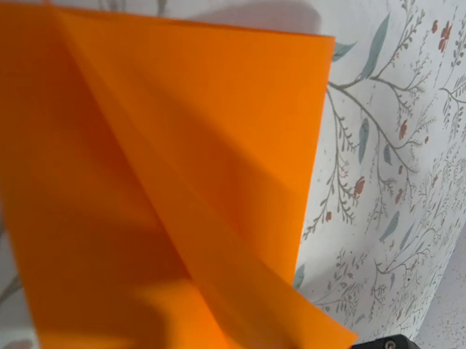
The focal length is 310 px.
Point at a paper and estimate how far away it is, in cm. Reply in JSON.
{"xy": [148, 125], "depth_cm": 7.3}
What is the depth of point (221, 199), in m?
0.10
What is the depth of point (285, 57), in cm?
9.4
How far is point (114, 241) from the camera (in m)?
0.08
